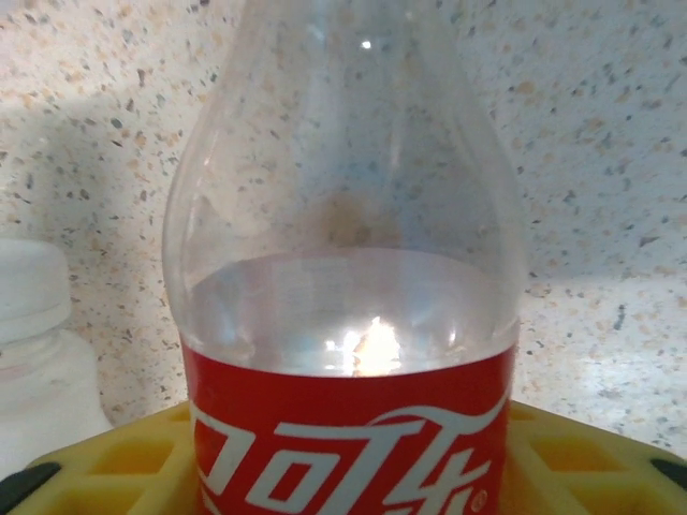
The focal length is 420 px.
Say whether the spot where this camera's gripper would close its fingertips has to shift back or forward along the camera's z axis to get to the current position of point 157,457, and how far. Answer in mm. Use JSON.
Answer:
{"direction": "back", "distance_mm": 23}

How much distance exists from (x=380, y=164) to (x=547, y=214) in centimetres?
5.1

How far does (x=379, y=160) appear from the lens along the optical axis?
0.397 ft

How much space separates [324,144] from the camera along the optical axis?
121 millimetres

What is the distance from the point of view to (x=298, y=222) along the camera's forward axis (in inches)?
4.97

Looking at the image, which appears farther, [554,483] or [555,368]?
[555,368]

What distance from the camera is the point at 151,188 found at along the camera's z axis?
12.7cm

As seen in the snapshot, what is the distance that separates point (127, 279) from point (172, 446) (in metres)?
0.081

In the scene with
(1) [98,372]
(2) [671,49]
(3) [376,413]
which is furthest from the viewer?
(1) [98,372]

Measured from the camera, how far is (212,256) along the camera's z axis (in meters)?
0.129

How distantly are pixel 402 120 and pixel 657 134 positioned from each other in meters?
0.070

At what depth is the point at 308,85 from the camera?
11.8cm

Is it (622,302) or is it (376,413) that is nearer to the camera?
(376,413)

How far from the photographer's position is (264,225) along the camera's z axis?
127mm

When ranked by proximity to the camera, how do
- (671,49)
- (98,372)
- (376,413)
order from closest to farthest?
(376,413), (671,49), (98,372)

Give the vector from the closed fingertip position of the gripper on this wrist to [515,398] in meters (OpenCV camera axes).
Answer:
(0.053, 0.009, 0.040)

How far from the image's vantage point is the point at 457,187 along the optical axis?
12.1 cm

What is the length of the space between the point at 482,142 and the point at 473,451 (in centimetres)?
8.7

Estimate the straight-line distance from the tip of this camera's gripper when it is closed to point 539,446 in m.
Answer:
0.039

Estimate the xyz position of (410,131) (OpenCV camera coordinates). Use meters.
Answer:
(0.019, -0.037, 0.119)

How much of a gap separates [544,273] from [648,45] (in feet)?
0.216

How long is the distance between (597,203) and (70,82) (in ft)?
0.516

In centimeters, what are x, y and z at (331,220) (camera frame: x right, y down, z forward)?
(-0.4, -1.2, 12.6)

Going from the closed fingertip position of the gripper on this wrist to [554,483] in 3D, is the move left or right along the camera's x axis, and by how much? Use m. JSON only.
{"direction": "right", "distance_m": 0.027}

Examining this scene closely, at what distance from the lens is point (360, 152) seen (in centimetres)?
12.1

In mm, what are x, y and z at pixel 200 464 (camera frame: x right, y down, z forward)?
(-22, 30, 63)
